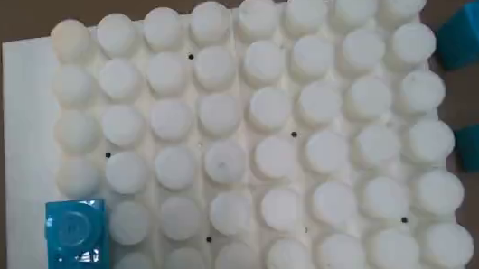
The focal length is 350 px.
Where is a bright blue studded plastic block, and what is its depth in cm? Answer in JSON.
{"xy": [474, 140], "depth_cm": 22.9}
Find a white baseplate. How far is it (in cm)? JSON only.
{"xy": [350, 165], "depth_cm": 22.2}
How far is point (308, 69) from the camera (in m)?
0.221
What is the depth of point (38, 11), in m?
0.268
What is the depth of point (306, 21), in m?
0.224
